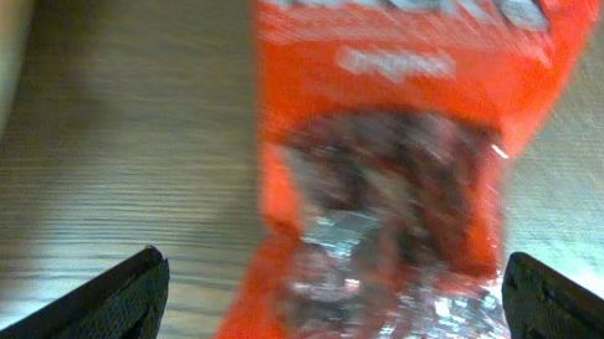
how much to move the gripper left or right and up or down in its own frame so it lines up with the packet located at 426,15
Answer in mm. 32 to the right; 48 up
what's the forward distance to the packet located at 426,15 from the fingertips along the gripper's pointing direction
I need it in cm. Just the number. 7.0
